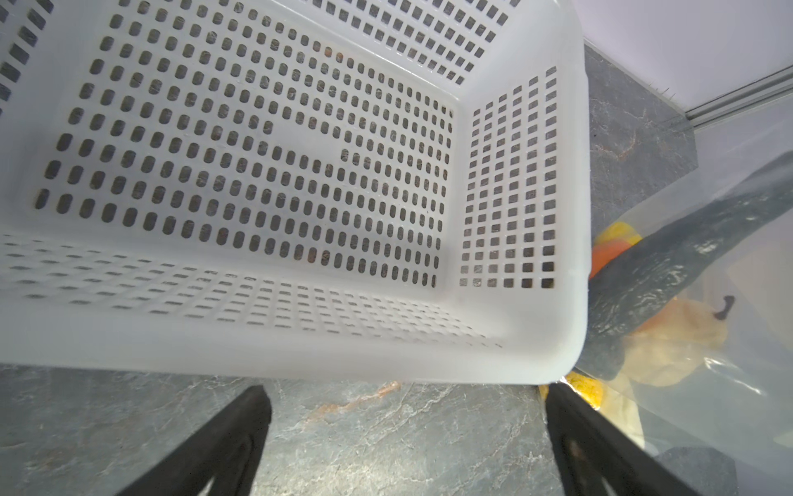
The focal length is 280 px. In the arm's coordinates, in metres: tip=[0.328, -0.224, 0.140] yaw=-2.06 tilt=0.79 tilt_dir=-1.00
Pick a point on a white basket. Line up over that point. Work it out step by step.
White basket: at (295, 184)
Where the gripper would land: (373, 387)
Gap right in the picture ≈ -0.028 m
Gap up in the picture ≈ 0.116 m
Picture right, in the arm's axes = (cos(yaw), sin(yaw)) = (cos(-2.06), sin(-2.06)) = (-0.470, -0.883)
Picture up, in the arm's axes = (-sin(yaw), cos(yaw)) = (0.883, -0.470)
Move = gap right × picture right + gap up × picture up = -0.028 × (-0.470, -0.883) + 0.116 × (0.883, -0.470) = (0.116, -0.030) m
Target = tip + move = (0.328, -0.224) + (0.116, -0.030) = (0.444, -0.254) m
Length of the move = √(0.116² + (-0.030)²) = 0.120 m
Already lined up (within 0.02 m)? 0.120 ≥ 0.02, so no
